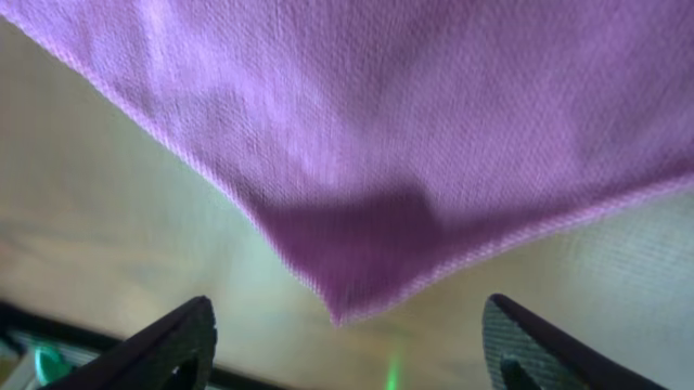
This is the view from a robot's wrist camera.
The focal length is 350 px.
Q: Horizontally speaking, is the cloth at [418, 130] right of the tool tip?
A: Yep
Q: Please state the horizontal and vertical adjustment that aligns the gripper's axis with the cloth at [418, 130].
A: Right: 0.025 m and up: 0.041 m
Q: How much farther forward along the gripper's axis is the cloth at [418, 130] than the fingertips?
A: 0.047 m
